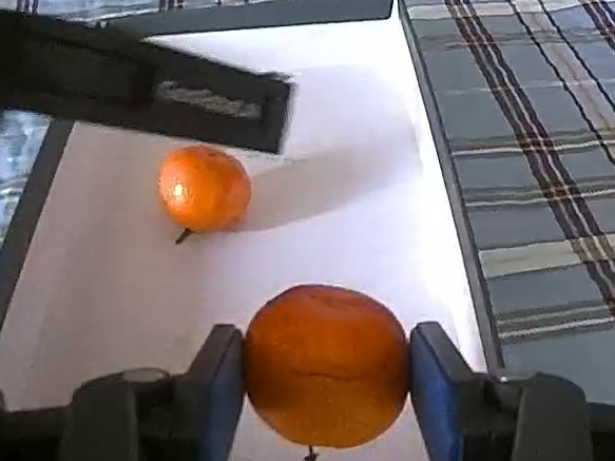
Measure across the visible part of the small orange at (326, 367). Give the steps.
True size: about 2.8 cm
Endpoints: (326, 286), (326, 446)
Size in the image = 446 - 286 = 160 px
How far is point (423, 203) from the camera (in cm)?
34.5
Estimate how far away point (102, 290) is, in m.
0.313
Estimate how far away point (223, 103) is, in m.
0.186
